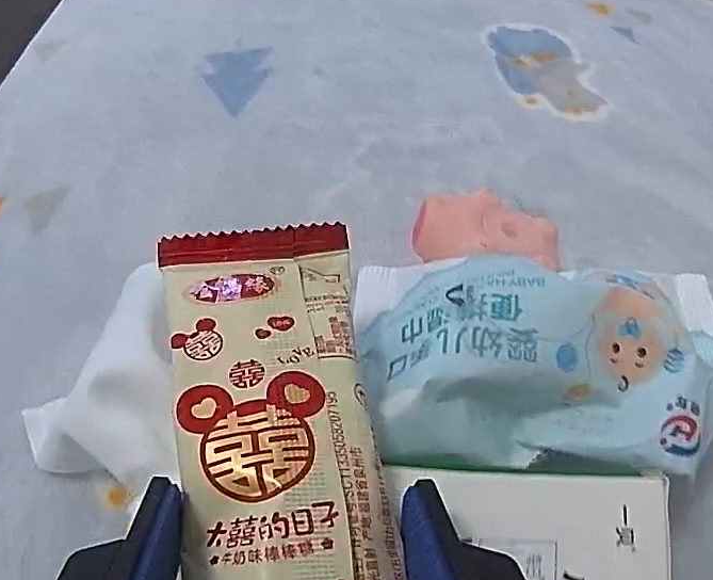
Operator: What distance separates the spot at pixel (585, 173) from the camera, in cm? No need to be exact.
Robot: approximately 25 centimetres
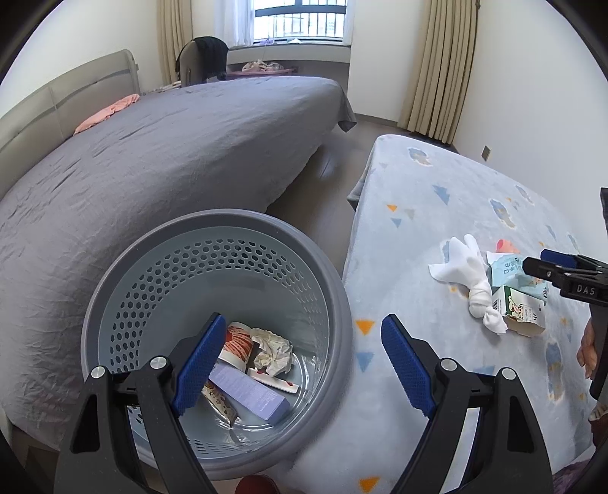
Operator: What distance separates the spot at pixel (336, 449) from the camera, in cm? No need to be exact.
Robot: approximately 12 centimetres
